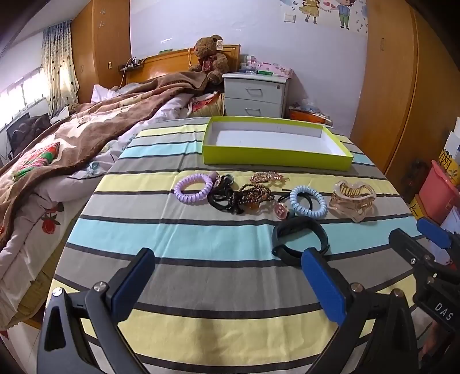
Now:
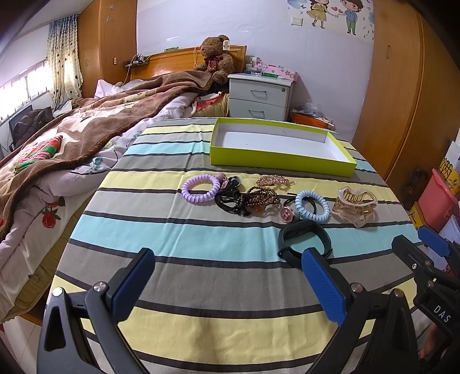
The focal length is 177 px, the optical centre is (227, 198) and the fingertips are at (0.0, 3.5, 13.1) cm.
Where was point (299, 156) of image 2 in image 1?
[294, 151]
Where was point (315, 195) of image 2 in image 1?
[310, 190]
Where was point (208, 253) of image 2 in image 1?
[200, 253]
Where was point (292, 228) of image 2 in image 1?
[286, 225]
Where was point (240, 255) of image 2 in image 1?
[232, 253]
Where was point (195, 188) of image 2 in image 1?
[188, 188]
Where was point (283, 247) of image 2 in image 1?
[277, 245]
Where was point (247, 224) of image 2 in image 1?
[240, 223]
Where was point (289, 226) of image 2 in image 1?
[284, 223]
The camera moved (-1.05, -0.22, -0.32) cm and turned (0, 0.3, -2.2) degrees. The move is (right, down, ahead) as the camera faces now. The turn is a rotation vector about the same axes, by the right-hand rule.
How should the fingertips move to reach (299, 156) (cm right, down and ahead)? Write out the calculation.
Same point in image 1: (294, 151)
Lens distortion: small
With the camera's turn undone = (294, 151) rotated by (0, -0.3, 2.2) degrees = (295, 154)
Parallax in x = 295 - 299 = -4 px, too small to triangulate
Depth ≈ 26.6 cm
Right of the camera ≈ 11.8 cm
Down from the camera ≈ -6.8 cm
Offset = (right, down, depth) - fingertips = (11.8, -6.8, 26.6) - (0.0, 3.5, 13.1) = (11.8, -10.3, 13.5) cm
Would the fingertips close on that exact spot? no
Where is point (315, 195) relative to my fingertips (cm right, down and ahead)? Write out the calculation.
Same point in image 1: (310, 190)
Lens distortion: small
With the camera's turn undone = (310, 190) rotated by (0, -0.3, 2.2) degrees = (309, 193)
Parallax in x = 309 - 315 = -6 px, too small to triangulate
Depth ≈ 23.2 cm
Right of the camera ≈ 12.6 cm
Down from the camera ≈ -0.4 cm
Offset = (right, down, depth) - fingertips = (12.6, -0.4, 23.2) - (0.0, 3.5, 13.1) = (12.6, -3.9, 10.1) cm
Would the fingertips close on that exact spot? no
